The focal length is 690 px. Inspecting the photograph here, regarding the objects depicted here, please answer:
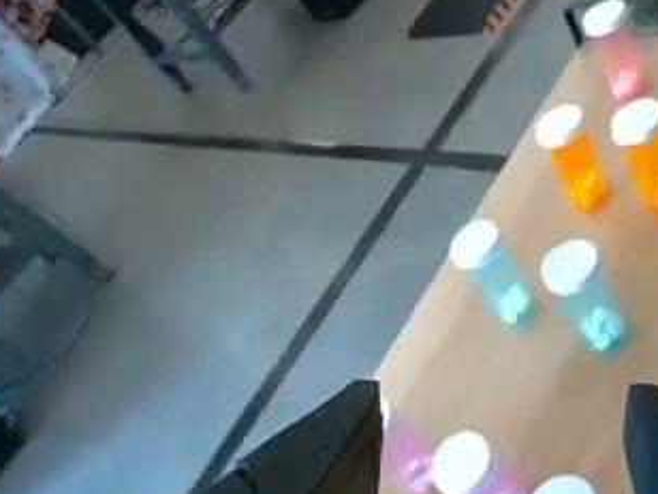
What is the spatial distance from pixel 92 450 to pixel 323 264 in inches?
36.89

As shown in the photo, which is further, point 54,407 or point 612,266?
point 54,407

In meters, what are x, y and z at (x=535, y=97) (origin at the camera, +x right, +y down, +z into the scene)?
(0.666, -0.483, 2.188)

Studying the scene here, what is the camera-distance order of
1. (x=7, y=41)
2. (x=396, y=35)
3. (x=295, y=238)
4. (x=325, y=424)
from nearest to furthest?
(x=325, y=424) < (x=295, y=238) < (x=396, y=35) < (x=7, y=41)

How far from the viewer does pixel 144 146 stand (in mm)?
3738

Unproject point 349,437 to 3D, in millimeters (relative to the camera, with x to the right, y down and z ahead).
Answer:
(3, 23, 82)

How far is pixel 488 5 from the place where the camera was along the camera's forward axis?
108.22 inches

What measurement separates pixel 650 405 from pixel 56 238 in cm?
317.4

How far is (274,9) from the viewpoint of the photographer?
13.034 ft

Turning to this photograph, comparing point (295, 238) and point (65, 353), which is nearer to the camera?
point (295, 238)

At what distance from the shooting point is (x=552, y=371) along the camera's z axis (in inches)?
13.59

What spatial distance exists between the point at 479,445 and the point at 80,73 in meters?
5.37

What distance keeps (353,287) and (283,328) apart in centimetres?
25.8

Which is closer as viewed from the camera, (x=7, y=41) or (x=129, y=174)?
(x=129, y=174)

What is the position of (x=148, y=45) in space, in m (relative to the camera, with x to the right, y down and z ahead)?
(-0.936, -1.067, 4.016)

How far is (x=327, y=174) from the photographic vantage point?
102.67 inches

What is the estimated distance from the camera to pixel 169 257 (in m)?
2.85

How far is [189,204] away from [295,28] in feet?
3.86

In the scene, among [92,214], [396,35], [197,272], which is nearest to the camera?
[197,272]

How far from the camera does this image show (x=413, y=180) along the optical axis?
7.463ft

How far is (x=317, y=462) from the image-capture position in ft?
0.25

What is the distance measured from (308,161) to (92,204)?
1363 millimetres

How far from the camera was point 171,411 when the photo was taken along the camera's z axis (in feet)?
7.25
